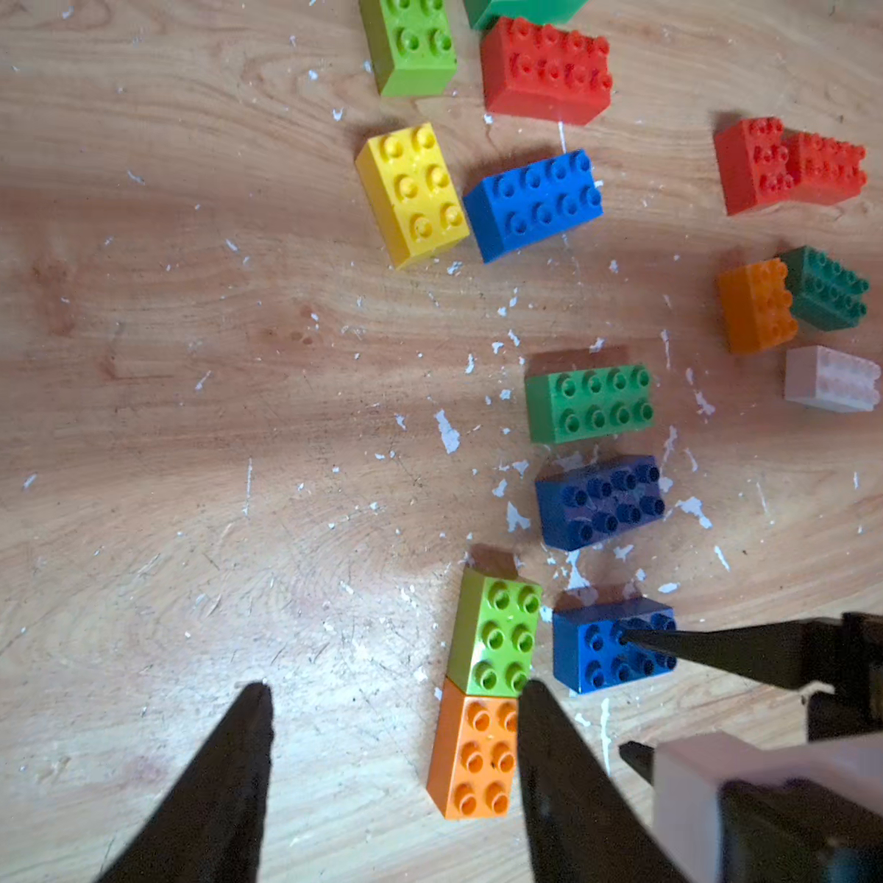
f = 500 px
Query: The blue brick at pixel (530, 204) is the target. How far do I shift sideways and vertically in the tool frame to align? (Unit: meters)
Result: The sideways and vertical offset from the gripper's axis to the blue brick at pixel (530, 204) is 0.065 m to the right and 0.071 m up.
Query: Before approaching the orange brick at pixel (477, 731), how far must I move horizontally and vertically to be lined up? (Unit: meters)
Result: Just 0.037 m to the right and 0.121 m down.
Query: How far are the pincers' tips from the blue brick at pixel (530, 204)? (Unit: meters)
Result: Looks like 0.214 m.
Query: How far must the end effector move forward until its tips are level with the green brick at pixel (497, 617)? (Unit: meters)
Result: Around 0.101 m forward.
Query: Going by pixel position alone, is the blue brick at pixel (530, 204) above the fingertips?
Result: Yes.
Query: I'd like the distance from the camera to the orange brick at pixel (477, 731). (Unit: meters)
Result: It's 0.217 m away.
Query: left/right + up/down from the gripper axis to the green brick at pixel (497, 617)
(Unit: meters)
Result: The sideways and vertical offset from the gripper's axis to the green brick at pixel (497, 617) is 0.047 m to the right and 0.084 m down.
